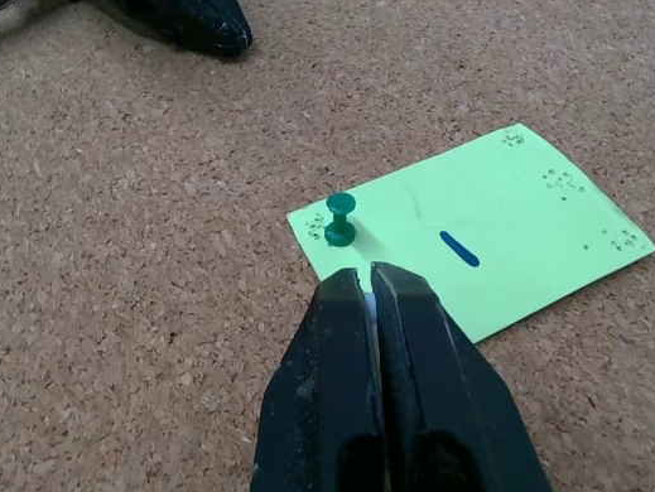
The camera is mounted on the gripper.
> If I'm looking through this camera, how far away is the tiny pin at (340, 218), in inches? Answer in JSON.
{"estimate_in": 5}
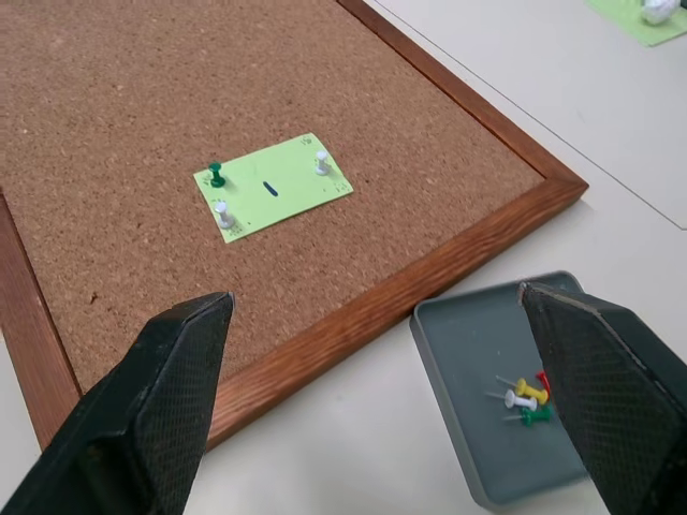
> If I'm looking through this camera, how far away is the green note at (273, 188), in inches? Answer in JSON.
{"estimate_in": 9}
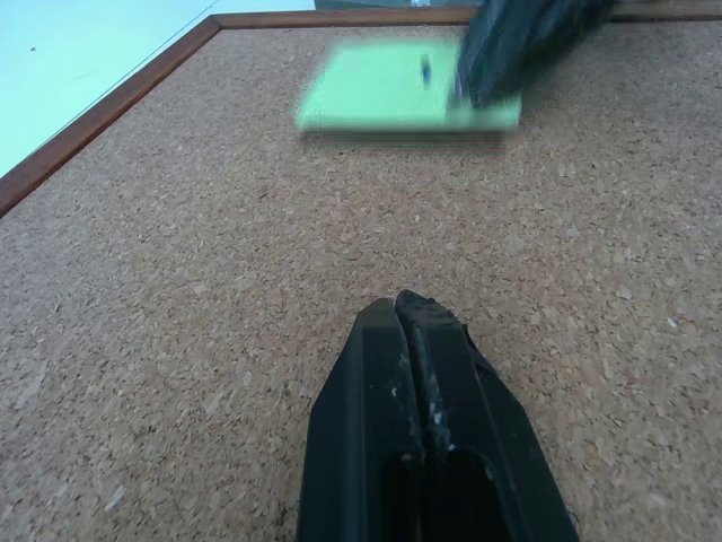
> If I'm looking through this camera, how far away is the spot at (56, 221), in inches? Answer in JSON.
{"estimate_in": 6}
